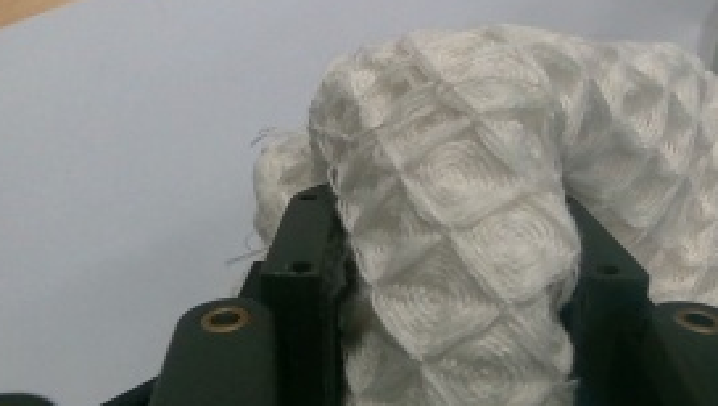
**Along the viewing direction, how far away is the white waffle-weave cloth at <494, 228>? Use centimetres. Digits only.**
7.5

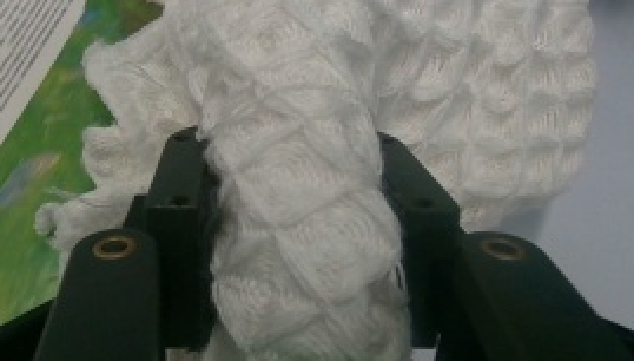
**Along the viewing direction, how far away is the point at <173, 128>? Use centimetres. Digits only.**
10.1

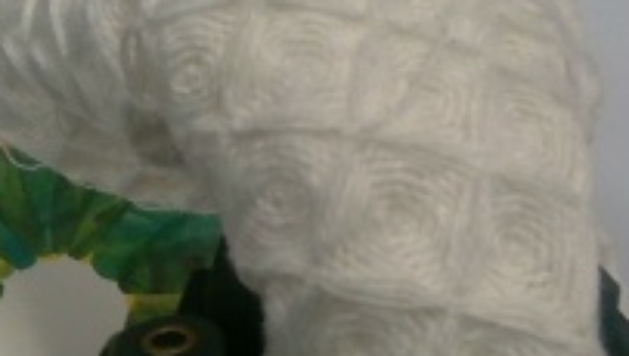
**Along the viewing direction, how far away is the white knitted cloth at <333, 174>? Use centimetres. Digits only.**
6.7

